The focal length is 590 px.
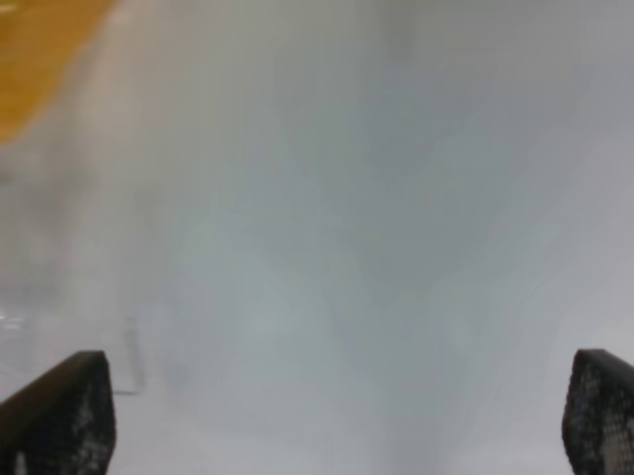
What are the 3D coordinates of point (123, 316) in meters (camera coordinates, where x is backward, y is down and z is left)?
(-0.277, 0.034, 0.088)

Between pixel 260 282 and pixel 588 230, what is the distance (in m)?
0.133

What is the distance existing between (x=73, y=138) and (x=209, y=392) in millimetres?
129

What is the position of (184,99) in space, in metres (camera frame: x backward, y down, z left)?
(-0.238, -0.056, 0.052)

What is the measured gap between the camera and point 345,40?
0.721 feet

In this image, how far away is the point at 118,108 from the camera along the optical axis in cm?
24.4

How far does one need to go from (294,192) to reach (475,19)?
92mm

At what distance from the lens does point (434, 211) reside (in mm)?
235

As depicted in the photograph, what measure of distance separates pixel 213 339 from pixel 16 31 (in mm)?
146

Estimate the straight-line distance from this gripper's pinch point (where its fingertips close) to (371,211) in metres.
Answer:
0.129

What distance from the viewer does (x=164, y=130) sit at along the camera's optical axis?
24.3 cm

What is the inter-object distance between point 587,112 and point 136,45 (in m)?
0.170

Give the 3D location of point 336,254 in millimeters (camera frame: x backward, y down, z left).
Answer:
(-248, 6, -9)

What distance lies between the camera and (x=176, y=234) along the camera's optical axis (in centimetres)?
25.8

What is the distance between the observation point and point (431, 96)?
22.1 cm

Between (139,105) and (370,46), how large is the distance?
9.5 centimetres

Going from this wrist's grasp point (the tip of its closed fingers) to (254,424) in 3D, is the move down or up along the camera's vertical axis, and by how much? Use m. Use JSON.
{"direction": "down", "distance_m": 0.056}

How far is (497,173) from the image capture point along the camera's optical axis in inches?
8.90

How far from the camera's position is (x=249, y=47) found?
0.745 ft

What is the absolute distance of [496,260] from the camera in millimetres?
237

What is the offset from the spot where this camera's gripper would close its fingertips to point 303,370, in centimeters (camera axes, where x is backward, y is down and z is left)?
(-15.0, 2.8, 1.0)

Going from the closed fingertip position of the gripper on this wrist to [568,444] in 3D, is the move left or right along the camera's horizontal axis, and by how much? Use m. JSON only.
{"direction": "right", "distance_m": 0.045}
